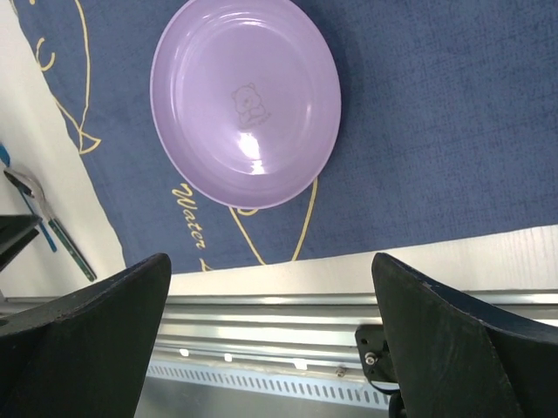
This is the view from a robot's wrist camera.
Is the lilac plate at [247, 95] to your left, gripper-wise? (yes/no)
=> Yes.
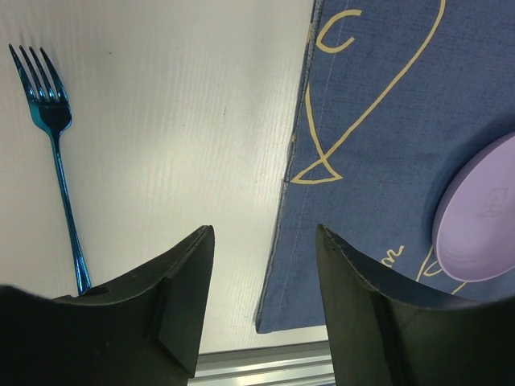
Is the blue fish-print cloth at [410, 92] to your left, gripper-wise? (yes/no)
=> No.
